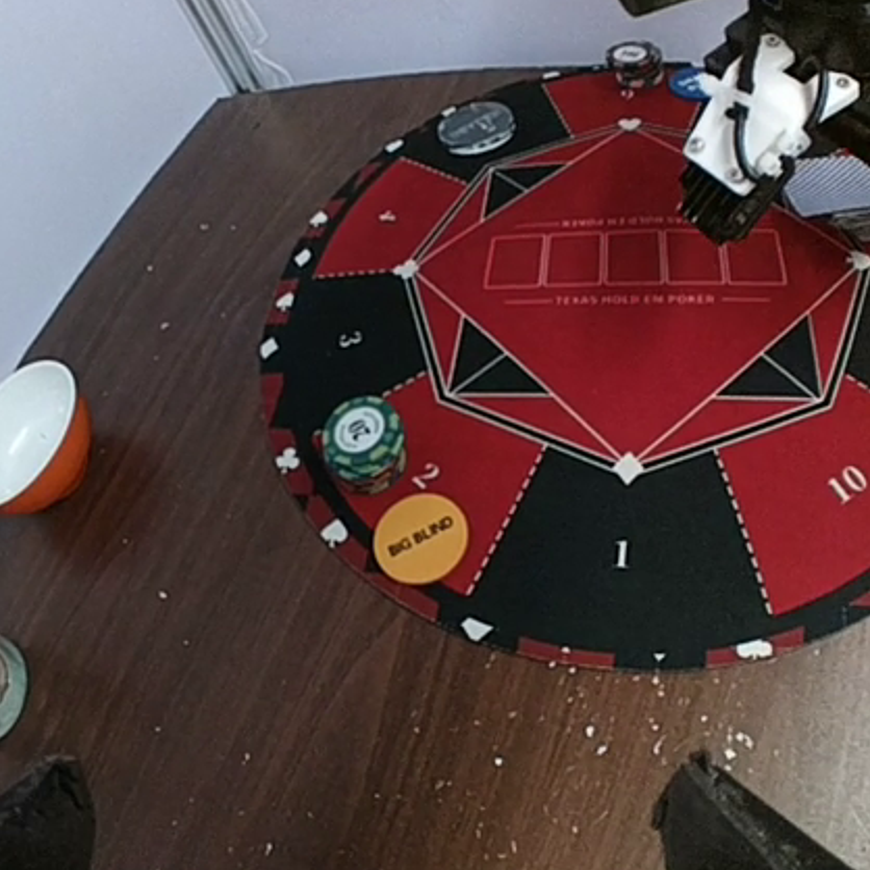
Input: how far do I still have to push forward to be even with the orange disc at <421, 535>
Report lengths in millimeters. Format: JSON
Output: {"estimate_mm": 234}
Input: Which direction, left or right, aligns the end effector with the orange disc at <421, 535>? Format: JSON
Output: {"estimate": "right"}
